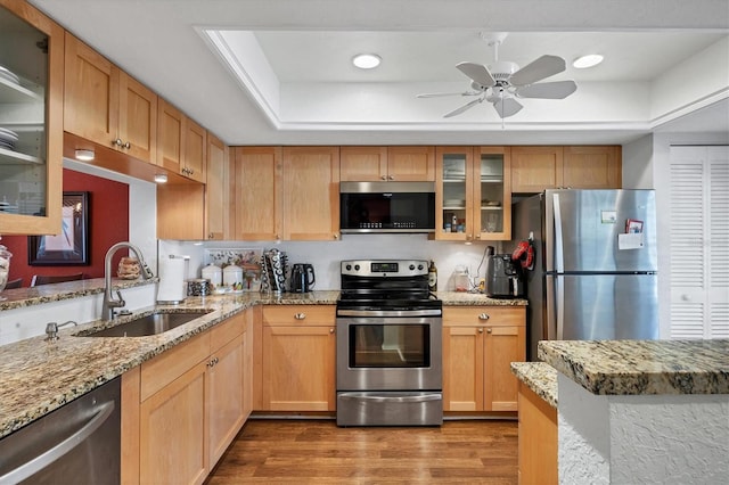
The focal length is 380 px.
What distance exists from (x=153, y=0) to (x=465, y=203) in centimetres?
250

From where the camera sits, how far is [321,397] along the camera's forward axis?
2869mm

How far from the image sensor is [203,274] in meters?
3.21

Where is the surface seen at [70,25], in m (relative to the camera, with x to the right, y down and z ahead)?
(-1.12, -0.83, 1.46)

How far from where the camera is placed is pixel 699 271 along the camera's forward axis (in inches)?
111

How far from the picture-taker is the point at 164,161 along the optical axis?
7.16ft

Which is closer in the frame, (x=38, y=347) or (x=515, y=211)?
(x=38, y=347)

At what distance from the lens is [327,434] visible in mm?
2705

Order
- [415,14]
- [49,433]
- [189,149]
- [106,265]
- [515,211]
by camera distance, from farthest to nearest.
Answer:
[515,211] → [189,149] → [106,265] → [415,14] → [49,433]

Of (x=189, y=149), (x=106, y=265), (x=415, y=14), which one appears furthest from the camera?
(x=189, y=149)

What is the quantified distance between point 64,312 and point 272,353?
1.39 meters

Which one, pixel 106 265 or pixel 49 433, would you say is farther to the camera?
pixel 106 265

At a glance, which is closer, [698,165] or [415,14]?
[415,14]

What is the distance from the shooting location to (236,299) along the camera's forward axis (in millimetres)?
2777

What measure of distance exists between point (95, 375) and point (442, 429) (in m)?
2.32

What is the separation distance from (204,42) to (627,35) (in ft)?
7.11

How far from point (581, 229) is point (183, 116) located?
271cm

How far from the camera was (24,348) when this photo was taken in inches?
57.1

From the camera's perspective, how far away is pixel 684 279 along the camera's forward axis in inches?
111

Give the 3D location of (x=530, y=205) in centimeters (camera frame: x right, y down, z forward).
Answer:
(123, -28, 286)

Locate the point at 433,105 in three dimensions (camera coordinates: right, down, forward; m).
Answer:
(0.49, -0.98, 2.73)

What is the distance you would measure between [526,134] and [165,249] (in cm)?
280

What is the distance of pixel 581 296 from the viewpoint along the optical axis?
8.57ft
